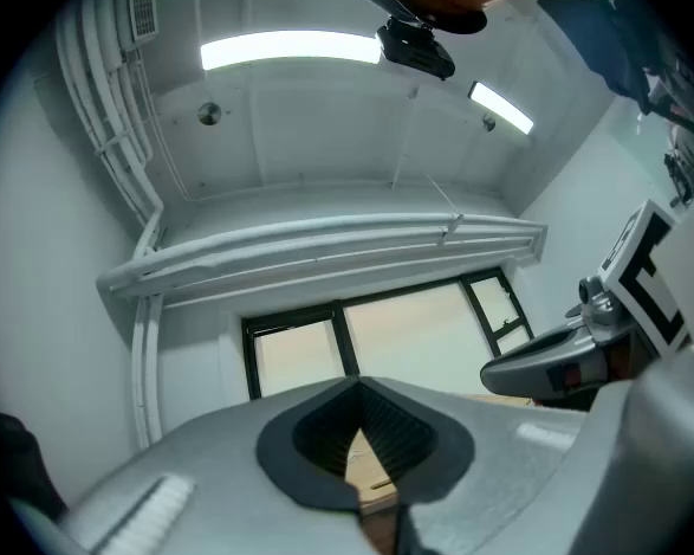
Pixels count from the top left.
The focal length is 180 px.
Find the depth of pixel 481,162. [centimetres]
205.2 cm
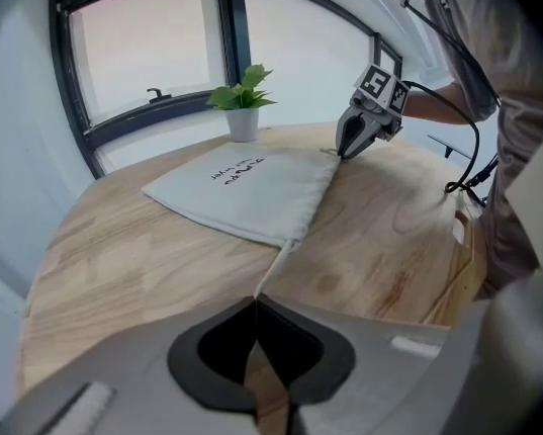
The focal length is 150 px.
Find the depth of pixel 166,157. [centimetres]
39.5 cm
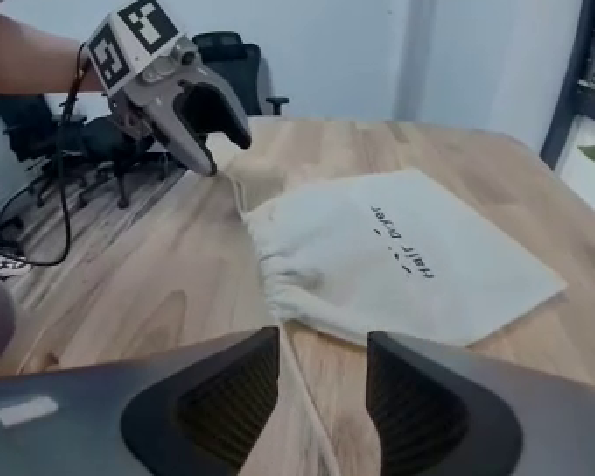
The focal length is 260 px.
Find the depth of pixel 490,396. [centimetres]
5.5 cm
